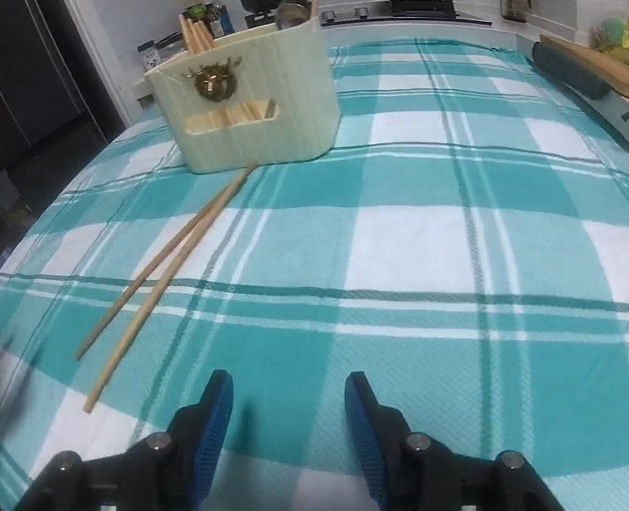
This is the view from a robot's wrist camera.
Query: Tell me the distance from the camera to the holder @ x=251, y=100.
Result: It's roughly 25.7 cm from the lens.
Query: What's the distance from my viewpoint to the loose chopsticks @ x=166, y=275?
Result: Roughly 21.6 cm from the viewpoint.
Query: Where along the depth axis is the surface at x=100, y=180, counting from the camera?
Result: That's 41.2 cm.
